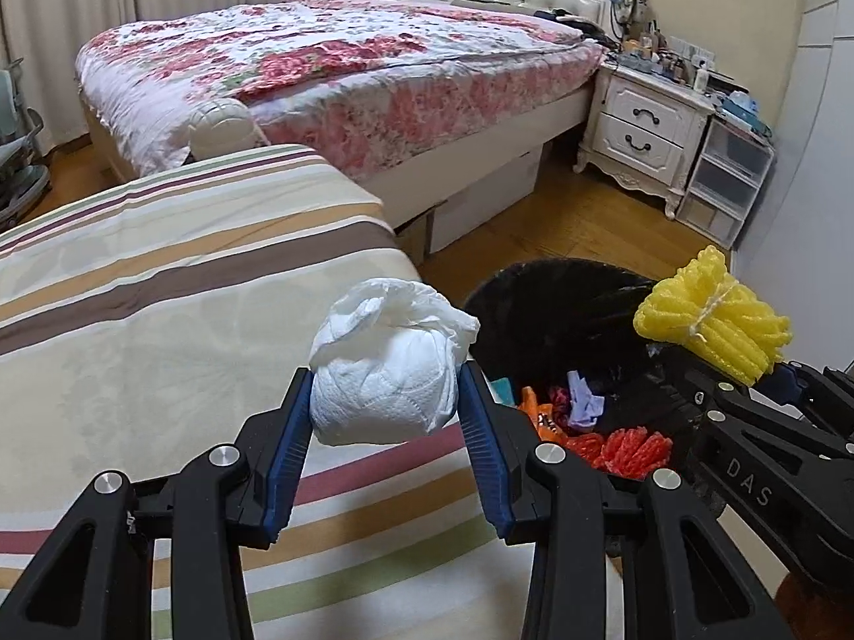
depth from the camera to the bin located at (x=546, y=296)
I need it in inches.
About 14.5in.
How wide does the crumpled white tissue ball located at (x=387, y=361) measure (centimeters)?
Just about 4.3cm.
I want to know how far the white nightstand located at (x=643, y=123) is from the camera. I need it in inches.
That's 53.3in.
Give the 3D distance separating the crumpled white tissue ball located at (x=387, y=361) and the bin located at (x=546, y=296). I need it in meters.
Somewhere around 0.304m.
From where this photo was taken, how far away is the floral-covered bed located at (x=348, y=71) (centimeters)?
It's about 65.0cm away.
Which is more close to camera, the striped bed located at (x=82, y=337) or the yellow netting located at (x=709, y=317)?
The yellow netting is closest.
